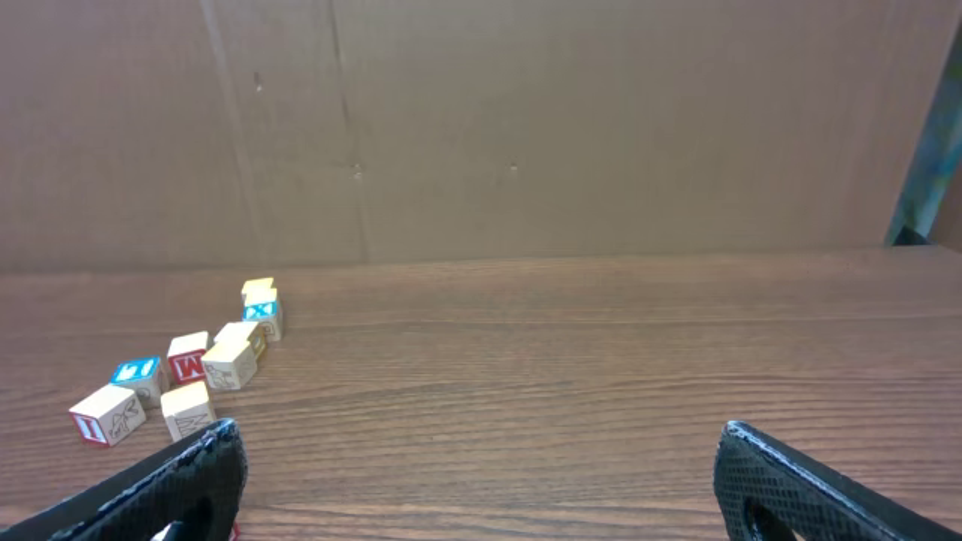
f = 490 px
Input: Would you say the picture-faced block seen at x=139, y=374 is left or right of the gripper? Format: JSON
Output: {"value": "left"}
Input: How far off is the picture-faced block seen at x=139, y=374 from whoever took this picture (centimeters)? A rough figure will do. Format: JSON
Output: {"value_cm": 39}
